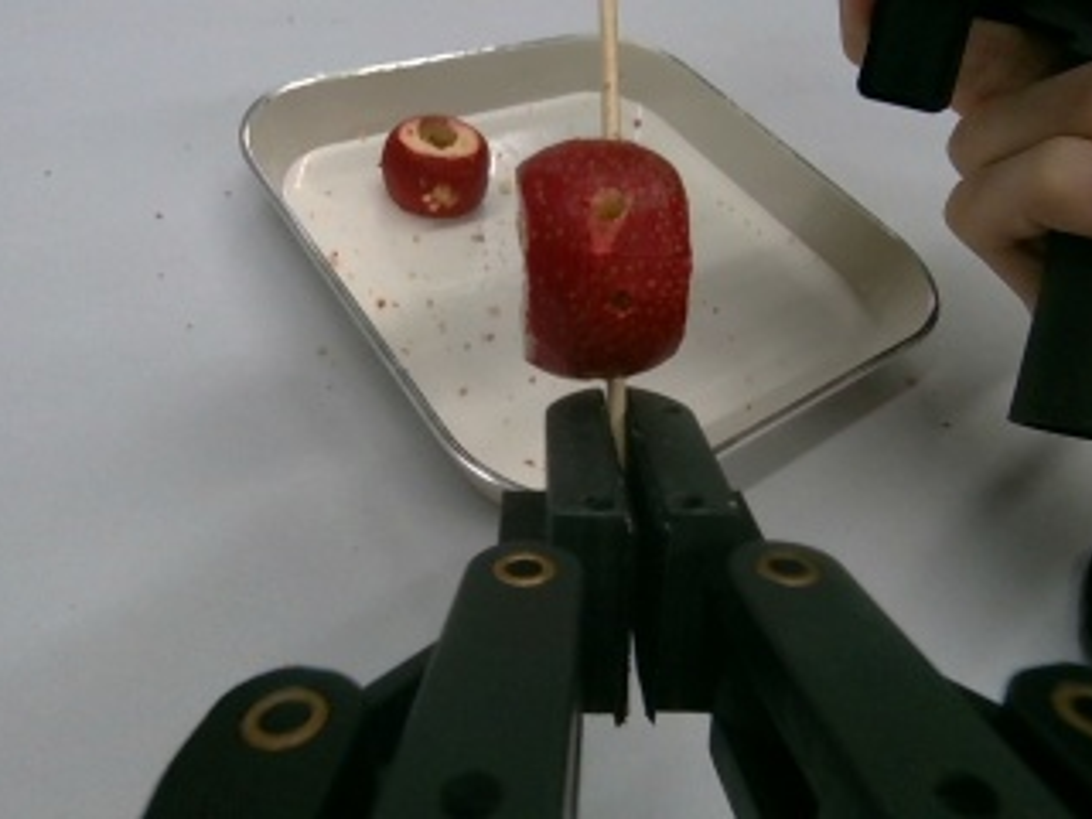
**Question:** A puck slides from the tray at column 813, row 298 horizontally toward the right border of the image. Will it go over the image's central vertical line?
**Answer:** No.

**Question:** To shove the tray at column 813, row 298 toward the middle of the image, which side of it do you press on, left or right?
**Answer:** Right.

